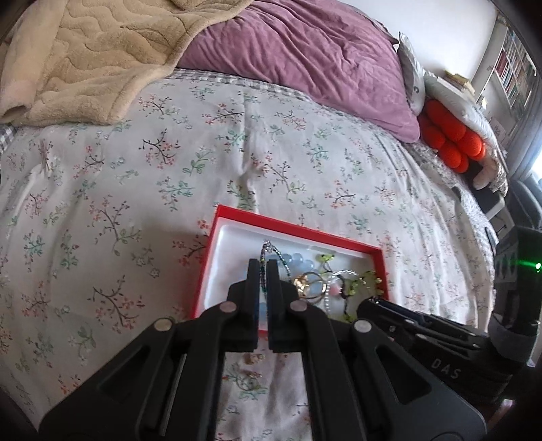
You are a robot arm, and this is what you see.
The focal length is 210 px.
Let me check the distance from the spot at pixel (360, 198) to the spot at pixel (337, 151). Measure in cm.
8.9 cm
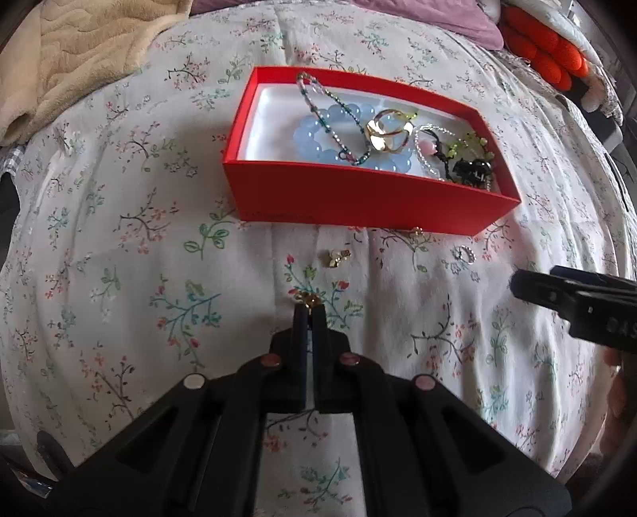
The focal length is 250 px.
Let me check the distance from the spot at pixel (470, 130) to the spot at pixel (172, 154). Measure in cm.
24.2 cm
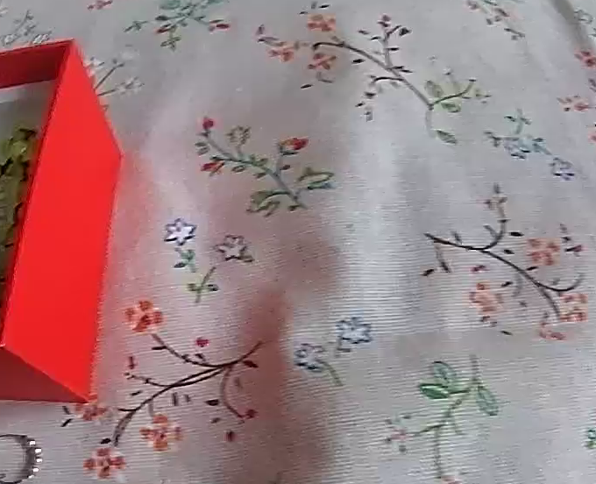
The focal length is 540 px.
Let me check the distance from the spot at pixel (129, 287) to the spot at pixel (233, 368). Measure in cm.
4.3 cm
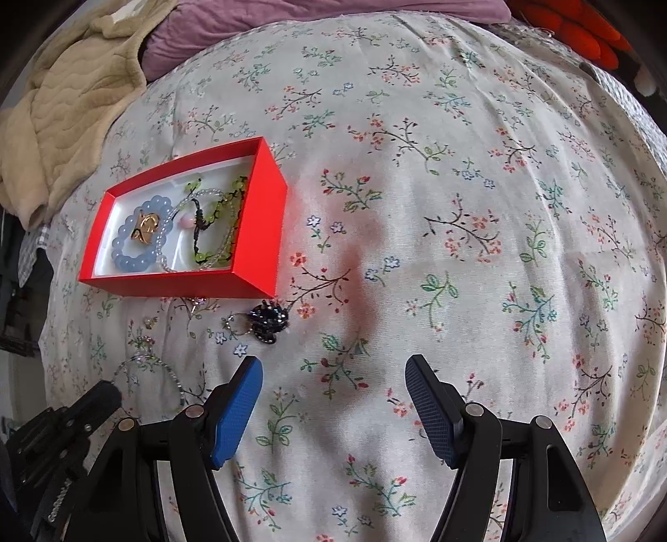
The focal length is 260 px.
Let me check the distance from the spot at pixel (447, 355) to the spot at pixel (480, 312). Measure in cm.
3.4 cm
